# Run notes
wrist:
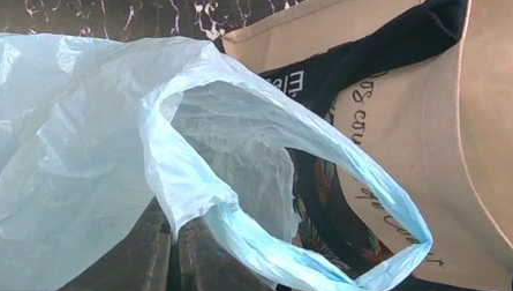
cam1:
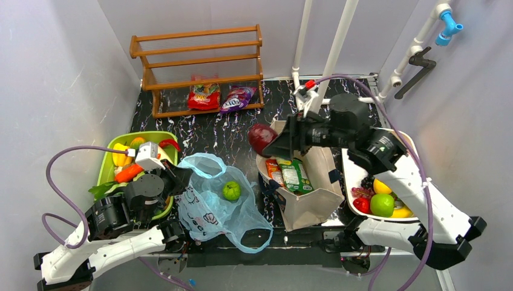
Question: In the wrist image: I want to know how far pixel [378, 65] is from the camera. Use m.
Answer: ~0.354 meters

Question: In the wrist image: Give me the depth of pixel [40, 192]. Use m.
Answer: ~0.178 meters

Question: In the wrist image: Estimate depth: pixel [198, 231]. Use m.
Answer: ~0.112 meters

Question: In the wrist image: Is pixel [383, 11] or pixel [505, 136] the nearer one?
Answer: pixel [383, 11]

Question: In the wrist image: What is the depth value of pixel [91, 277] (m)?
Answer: ~0.083 meters

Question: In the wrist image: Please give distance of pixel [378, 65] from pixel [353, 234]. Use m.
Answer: ~0.120 meters

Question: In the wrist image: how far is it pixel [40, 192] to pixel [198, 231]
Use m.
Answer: ~0.094 meters

